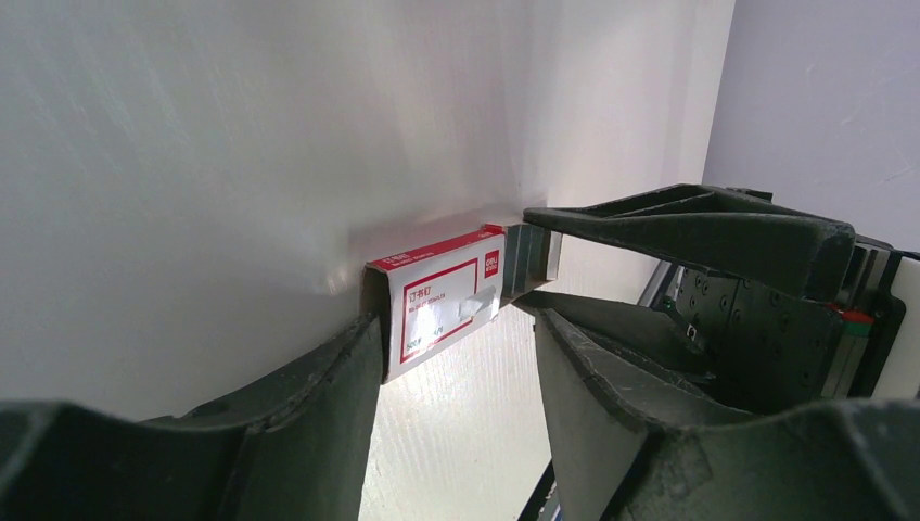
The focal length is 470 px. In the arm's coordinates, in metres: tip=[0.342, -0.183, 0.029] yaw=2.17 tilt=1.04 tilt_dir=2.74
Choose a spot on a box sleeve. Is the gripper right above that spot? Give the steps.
Box sleeve: at (439, 306)
Going straight down, the gripper lands at: (421, 306)
Offset right in the image ≈ 0.010 m
Offset up in the image ≈ -0.005 m
Image right, in the arm's axes = (cos(yaw), sin(yaw)) = (cos(2.17), sin(2.17)) = (-0.564, 0.826)
Image up, in the arm's axes = (-sin(yaw), cos(yaw)) = (-0.826, -0.564)
Move = offset right * image right + offset up * image up = 0.010 * (-0.564, 0.826) + (-0.005) * (-0.826, -0.564) = (-0.002, 0.011) m
New position = tip + move = (0.342, -0.183) + (-0.002, 0.011) = (0.340, -0.172) m
Length of the move = sqrt((-0.002)^2 + 0.011^2) = 0.011 m
Lined up (within 0.02 m)? 0.011 < 0.02, so yes
